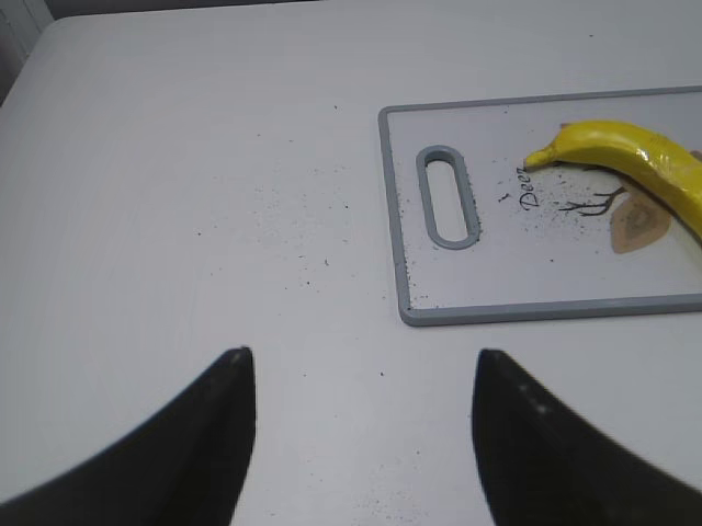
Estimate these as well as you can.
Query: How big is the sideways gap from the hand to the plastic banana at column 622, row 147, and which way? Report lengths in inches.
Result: About 8.0 inches to the right, I think.
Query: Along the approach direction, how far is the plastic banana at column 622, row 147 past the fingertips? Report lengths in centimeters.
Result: It's 31.8 centimeters.
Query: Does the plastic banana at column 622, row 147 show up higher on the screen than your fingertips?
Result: Yes.
